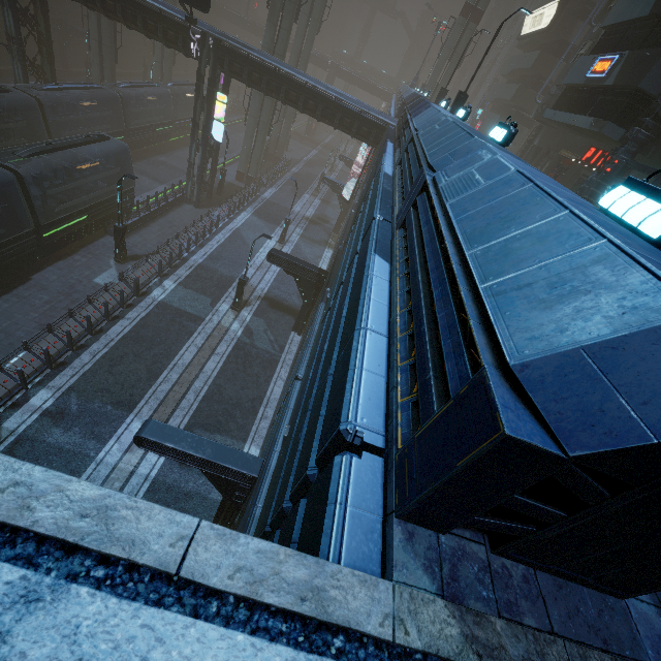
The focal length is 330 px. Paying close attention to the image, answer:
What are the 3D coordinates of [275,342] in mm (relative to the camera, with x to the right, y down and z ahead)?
(-3443, 740, 20594)

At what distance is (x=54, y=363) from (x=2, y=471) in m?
16.5

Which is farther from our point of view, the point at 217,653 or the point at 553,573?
the point at 553,573

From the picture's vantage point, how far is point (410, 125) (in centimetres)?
1241

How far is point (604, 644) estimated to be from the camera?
229 cm

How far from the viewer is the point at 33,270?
18.8 m

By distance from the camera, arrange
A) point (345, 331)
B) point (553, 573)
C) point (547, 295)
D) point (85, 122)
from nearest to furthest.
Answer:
1. point (547, 295)
2. point (553, 573)
3. point (345, 331)
4. point (85, 122)

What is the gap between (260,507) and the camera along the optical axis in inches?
311

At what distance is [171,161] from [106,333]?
27.7 meters

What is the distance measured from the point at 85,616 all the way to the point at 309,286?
60.2 ft

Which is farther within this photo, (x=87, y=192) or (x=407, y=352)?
(x=87, y=192)

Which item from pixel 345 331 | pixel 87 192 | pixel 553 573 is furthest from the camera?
pixel 87 192

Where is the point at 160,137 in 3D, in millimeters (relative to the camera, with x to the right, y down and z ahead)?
(-18346, -20799, 35688)

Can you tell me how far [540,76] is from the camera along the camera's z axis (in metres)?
34.9

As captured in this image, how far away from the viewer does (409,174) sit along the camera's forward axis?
8562 millimetres

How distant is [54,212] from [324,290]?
16433 millimetres

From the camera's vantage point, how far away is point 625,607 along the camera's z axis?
101 inches

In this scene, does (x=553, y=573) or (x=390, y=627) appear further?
(x=553, y=573)

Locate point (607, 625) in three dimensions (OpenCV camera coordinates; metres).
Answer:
(2.01, 2.14, 2.40)

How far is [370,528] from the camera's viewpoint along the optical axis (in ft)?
7.99

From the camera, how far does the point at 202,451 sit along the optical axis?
9.30 m

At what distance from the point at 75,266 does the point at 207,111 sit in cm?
1450

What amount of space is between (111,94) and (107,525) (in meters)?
38.2
